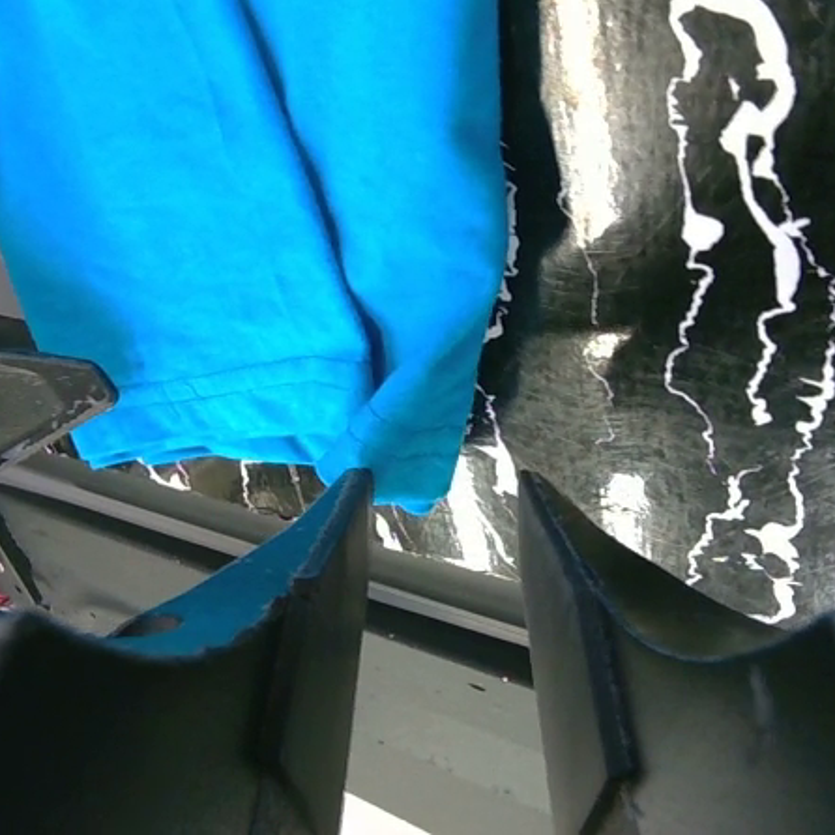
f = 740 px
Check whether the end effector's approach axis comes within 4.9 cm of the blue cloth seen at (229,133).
no

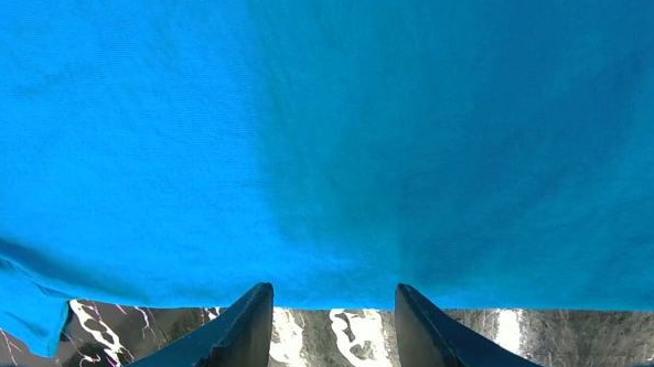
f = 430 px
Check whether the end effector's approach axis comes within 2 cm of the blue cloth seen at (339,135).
no

